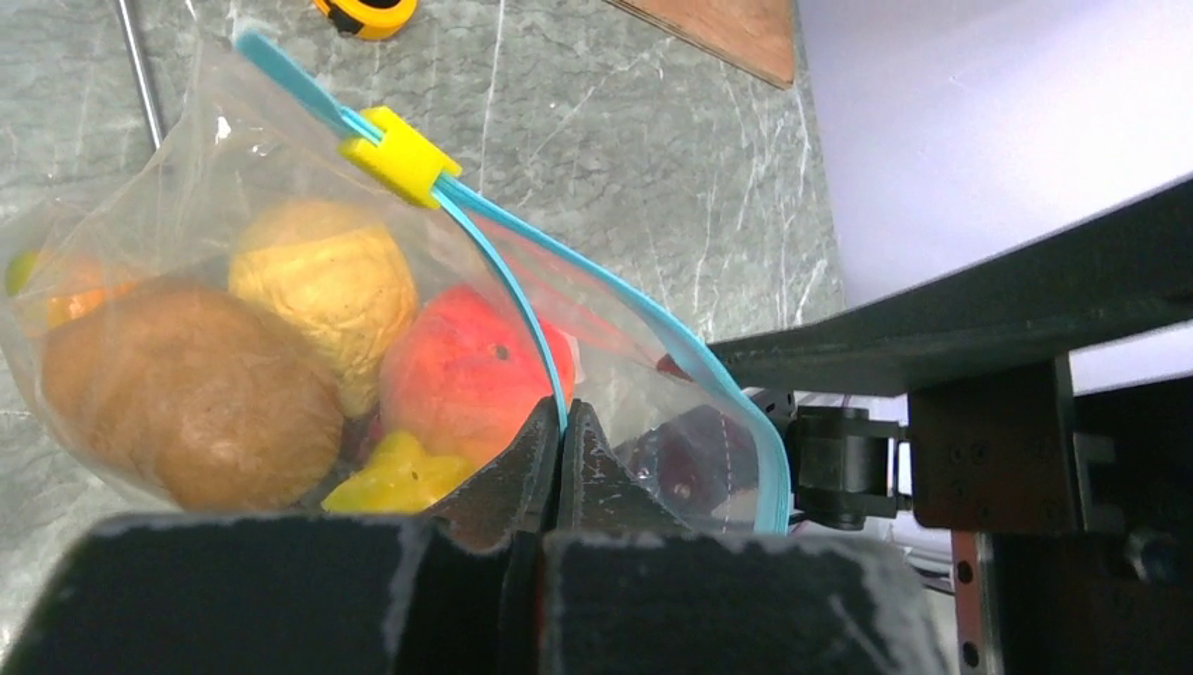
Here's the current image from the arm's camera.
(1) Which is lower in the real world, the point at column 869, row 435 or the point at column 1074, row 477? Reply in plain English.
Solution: It's the point at column 869, row 435.
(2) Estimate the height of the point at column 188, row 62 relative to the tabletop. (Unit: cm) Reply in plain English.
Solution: It's 0.0 cm up.
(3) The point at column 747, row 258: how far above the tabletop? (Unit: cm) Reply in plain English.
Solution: Its height is 0.0 cm.
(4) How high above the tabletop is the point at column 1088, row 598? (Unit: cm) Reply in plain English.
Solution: Its height is 30.1 cm.
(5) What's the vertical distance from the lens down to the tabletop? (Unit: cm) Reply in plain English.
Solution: The camera is at 33.0 cm.
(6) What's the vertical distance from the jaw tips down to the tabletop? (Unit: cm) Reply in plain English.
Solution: The drop is 21.4 cm.
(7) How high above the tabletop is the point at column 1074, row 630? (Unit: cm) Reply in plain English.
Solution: Its height is 29.9 cm.
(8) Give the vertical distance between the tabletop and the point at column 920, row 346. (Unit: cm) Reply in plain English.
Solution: Its height is 28.1 cm.
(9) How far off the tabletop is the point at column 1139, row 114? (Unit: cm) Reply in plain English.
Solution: Its height is 26.6 cm.
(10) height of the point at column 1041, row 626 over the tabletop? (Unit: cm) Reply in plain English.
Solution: It's 29.2 cm up.
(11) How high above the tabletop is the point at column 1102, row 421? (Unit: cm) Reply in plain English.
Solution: Its height is 30.5 cm.
